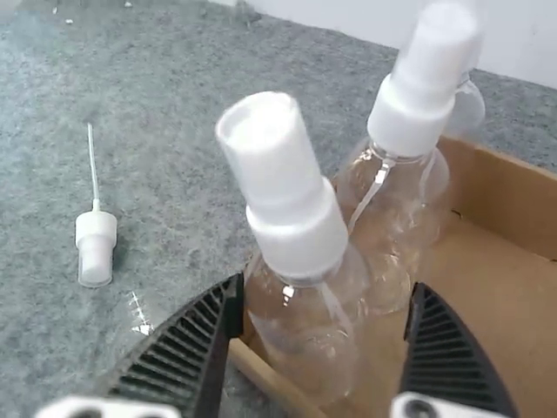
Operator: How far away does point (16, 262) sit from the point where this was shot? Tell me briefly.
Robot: Roughly 9.5 in from the viewpoint.
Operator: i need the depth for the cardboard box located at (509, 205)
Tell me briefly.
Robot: About 8.2 in.
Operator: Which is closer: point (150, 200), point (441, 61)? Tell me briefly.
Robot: Point (441, 61) sits closer.
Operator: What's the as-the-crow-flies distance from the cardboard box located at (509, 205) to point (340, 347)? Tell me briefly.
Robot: 5.6 in or so.
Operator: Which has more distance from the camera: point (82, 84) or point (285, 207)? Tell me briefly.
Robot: Point (82, 84), by depth.
